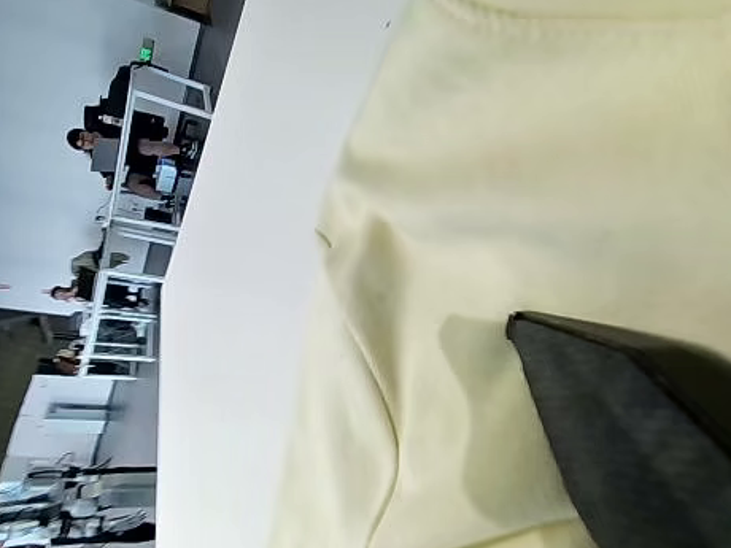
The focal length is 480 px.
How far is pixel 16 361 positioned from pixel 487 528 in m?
0.10

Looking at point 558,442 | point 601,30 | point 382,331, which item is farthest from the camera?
point 382,331

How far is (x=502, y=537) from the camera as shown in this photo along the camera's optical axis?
95 millimetres

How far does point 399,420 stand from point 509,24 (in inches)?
4.23

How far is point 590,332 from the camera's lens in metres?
0.08

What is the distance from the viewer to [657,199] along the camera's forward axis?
0.292ft

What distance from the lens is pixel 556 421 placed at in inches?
3.01

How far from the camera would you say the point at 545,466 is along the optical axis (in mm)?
90

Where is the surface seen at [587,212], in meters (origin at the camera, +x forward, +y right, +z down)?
(0.099, 0.042, -0.011)

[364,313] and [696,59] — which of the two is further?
[364,313]

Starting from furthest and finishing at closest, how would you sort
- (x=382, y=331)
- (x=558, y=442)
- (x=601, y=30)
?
(x=382, y=331) → (x=601, y=30) → (x=558, y=442)

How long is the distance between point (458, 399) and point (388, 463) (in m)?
0.04

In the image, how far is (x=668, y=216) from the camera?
86 millimetres

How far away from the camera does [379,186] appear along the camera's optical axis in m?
0.18

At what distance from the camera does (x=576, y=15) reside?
11.4cm

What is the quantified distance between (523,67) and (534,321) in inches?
2.53

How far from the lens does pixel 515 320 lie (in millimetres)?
100

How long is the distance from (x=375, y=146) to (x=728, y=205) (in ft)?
0.40

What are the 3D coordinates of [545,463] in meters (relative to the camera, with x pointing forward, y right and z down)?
(0.090, 0.033, 0.035)

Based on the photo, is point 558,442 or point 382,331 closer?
point 558,442

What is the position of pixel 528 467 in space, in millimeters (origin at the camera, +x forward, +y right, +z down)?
(93, 31, 37)

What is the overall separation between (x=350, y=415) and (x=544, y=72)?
0.11m

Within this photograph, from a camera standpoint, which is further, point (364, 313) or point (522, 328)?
point (364, 313)
